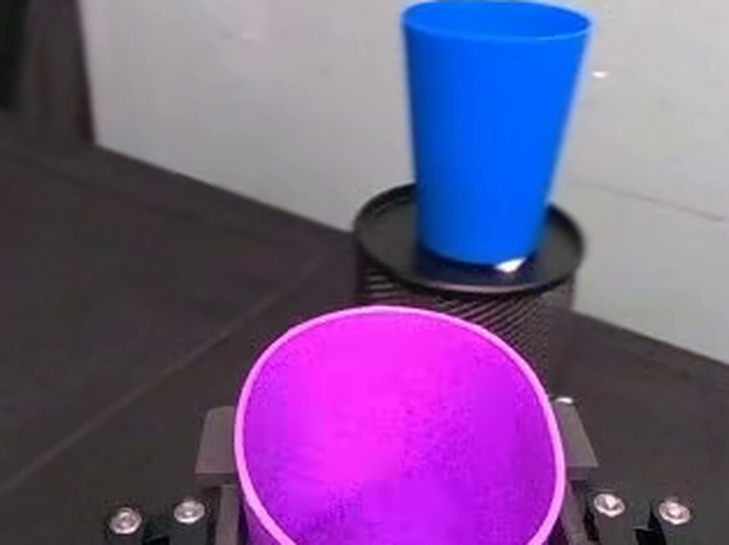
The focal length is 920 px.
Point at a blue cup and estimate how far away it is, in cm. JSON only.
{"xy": [493, 63], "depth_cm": 28.2}
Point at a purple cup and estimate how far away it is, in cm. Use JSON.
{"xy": [400, 446], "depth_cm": 17.1}
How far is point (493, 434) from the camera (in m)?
0.160
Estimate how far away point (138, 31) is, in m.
1.029
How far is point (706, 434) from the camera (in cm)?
38.2
